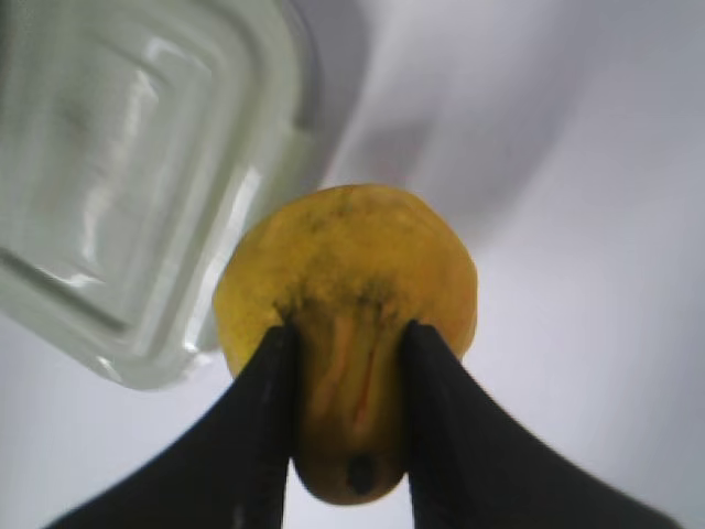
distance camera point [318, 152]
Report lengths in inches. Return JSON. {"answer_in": 8.0}
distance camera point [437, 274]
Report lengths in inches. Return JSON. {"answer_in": 4.8}
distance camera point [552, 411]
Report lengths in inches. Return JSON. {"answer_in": 8.3}
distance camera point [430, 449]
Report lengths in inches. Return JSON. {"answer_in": 3.3}
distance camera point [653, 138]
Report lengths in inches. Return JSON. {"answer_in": 7.0}
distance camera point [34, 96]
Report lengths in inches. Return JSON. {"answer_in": 6.1}
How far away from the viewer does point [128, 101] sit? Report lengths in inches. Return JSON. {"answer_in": 5.8}
